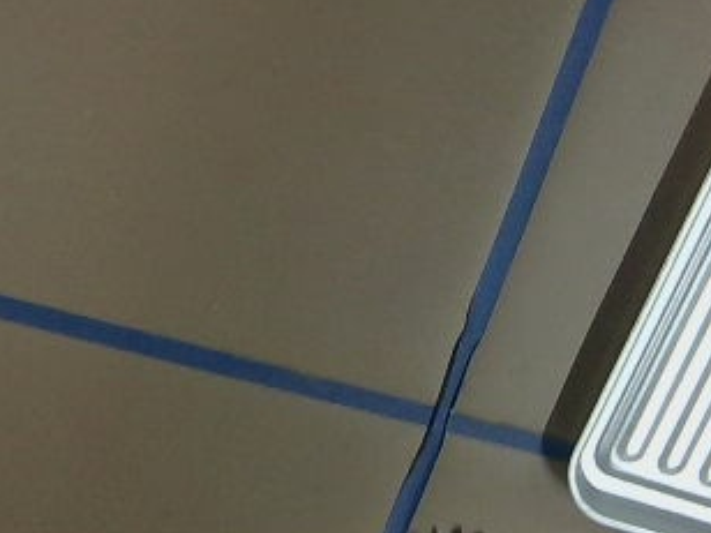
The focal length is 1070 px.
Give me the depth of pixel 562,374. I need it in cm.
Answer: Approx. 44.0 centimeters
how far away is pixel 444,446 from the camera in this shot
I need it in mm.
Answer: Approx. 447 millimeters
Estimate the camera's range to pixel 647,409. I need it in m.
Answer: Approx. 0.447 meters
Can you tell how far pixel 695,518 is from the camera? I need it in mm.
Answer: Approx. 467 millimeters
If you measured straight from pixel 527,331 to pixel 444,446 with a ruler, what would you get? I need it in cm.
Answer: Approx. 6.0 centimeters
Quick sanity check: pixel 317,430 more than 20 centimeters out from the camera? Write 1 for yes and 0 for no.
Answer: 1
